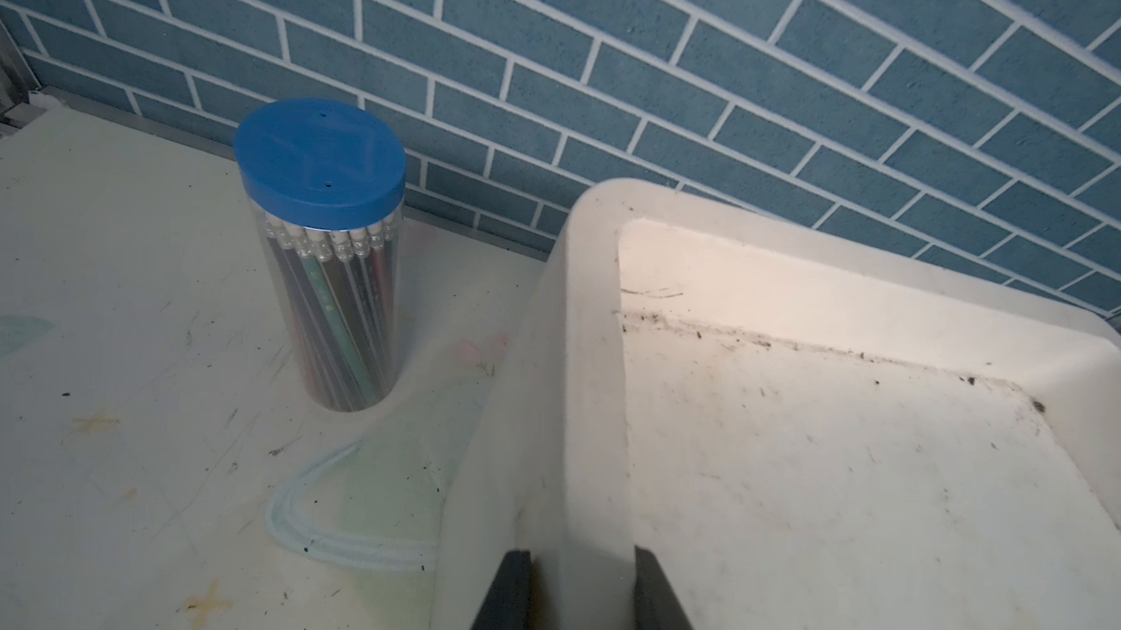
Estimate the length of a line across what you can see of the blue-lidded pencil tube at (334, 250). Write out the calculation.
Real size ≈ 6.5 cm
Opposite edges: (269, 270), (399, 232)
Size in the image = √((399 - 269)² + (270 - 232)²) = 135 px
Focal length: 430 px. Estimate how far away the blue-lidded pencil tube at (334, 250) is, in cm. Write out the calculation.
Distance = focal length × real size / size in the image = 430 × 6.5 / 135 = 20.7 cm
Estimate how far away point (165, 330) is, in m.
0.316
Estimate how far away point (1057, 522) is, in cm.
17.6
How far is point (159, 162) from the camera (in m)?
0.386
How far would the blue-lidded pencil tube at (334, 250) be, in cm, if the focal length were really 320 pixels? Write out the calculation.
Distance = focal length × real size / size in the image = 320 × 6.5 / 135 = 15.4 cm
